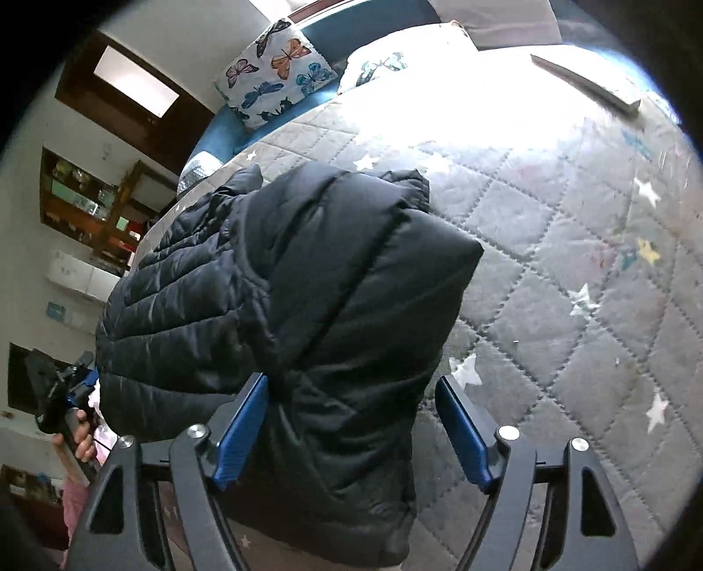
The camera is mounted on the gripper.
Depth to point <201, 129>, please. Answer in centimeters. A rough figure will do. 137 cm
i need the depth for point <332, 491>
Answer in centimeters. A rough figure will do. 9 cm
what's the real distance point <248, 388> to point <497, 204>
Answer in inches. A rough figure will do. 7 in
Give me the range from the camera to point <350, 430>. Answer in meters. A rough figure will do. 0.09 m
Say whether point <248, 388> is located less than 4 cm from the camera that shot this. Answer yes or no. no
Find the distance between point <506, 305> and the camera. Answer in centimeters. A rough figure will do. 14 cm
